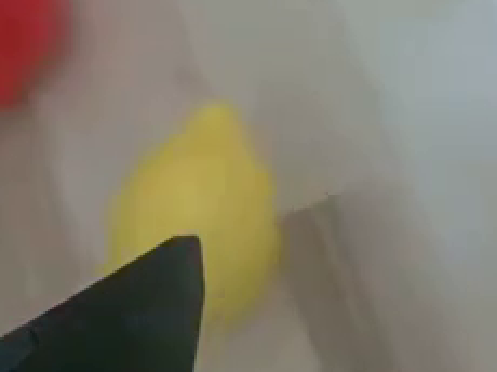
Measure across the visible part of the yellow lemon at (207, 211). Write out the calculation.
Physical size: about 4.0 cm
Edge pixels: (133, 172), (277, 248)
Size in pixels = sqrt((277 - 133)^2 + (248 - 172)^2) = 163 px
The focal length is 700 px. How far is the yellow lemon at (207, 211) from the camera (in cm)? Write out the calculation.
Distance = focal length * physical size / size in pixels = 700 * 4.0 / 163 = 17.2 cm
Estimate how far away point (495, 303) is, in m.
0.191
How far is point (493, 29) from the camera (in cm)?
20.5
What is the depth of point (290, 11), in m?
0.209
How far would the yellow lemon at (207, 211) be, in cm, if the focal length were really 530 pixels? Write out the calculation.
Distance = focal length * physical size / size in pixels = 530 * 4.0 / 163 = 13.0 cm
